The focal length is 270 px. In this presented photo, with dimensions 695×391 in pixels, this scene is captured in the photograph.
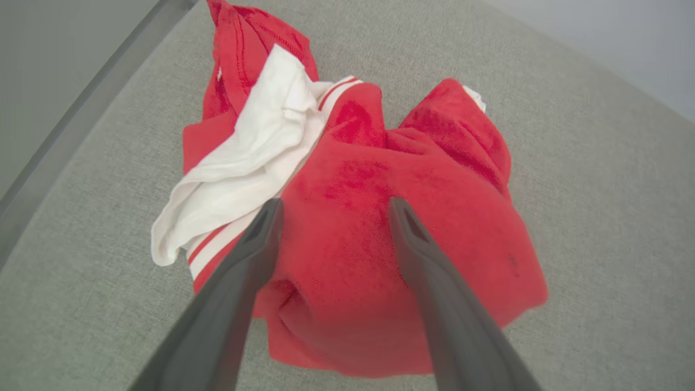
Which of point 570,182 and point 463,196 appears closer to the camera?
point 463,196

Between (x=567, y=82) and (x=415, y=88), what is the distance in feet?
0.58

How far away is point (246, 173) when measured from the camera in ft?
0.45

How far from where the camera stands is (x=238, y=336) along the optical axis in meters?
0.07

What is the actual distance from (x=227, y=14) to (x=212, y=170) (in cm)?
13.8

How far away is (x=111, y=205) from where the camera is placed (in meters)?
0.17

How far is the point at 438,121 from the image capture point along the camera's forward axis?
175mm

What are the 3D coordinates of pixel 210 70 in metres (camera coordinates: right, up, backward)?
(-0.107, 0.092, -0.208)

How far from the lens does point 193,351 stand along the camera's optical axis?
0.05 m

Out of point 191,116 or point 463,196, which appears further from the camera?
point 191,116

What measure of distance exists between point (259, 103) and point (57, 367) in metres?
0.19

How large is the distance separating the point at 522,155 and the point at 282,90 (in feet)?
0.66

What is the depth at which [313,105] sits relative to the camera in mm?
147

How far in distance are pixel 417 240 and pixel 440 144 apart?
10.4cm

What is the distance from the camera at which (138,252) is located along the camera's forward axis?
0.16m

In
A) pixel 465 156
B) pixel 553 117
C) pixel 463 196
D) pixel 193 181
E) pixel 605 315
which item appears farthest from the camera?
pixel 553 117

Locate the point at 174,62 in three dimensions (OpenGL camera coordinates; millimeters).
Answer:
(-138, 101, -209)

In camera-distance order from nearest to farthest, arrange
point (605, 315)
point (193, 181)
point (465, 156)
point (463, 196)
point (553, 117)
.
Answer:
1. point (463, 196)
2. point (193, 181)
3. point (465, 156)
4. point (605, 315)
5. point (553, 117)

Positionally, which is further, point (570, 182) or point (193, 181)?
point (570, 182)

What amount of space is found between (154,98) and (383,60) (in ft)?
0.61

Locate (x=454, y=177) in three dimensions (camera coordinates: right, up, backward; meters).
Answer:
(0.048, 0.004, -0.117)

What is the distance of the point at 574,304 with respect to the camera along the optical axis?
19.0cm

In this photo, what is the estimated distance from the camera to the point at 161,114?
0.631 ft
